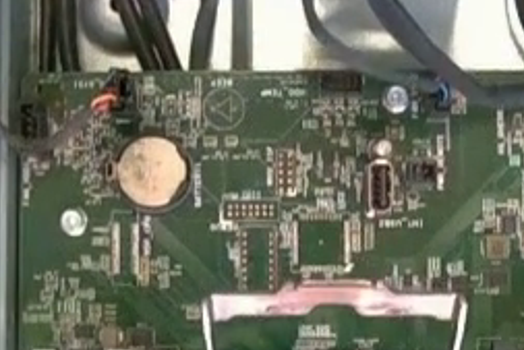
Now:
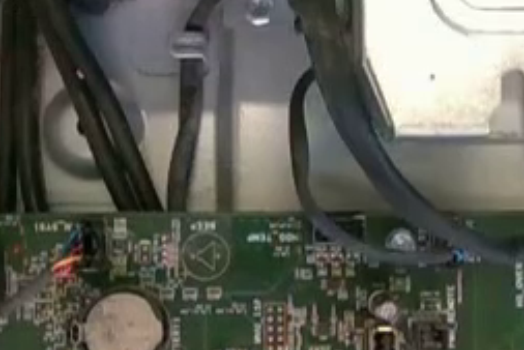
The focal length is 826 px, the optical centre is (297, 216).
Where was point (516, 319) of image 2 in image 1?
[498, 164]
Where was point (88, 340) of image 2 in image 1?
[120, 178]
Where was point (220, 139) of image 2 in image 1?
[236, 17]
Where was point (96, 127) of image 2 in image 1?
[127, 3]
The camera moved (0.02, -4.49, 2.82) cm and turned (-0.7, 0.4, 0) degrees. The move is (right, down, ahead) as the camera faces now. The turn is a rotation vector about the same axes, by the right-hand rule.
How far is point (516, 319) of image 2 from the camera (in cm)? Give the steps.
Same point in image 1: (498, 164)
Lens distortion: small
With the camera's turn undone = (498, 164) rotated by (0.7, -0.4, 0) degrees = (492, 154)
Parallax in y = 154 − 319 = -165 px
Pixels from centre = 154 − 216 = -62 px
Depth = (focal length × move down − pixels from centre × move ahead) ÷ parallax = (826 × (-4.49) − (-62) × 2.82) ÷ (-165) = (-3708.74 − (-174.84)) ÷ (-165) = -3533.9 ÷ (-165) = 21.4 cm
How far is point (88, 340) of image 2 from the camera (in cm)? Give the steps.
Same point in image 1: (120, 178)
Lens distortion: small
With the camera's turn undone = (120, 178) rotated by (0.7, -0.4, 0) degrees = (114, 168)
Parallax in y = 168 − 340 = -172 px
Pixels from centre = 168 − 216 = -48 px
Depth = (focal length × move down − pixels from centre × move ahead) ÷ parallax = (826 × (-4.49) − (-48) × 2.82) ÷ (-172) = (-3708.74 − (-135.36)) ÷ (-172) = -3573.38 ÷ (-172) = 20.8 cm
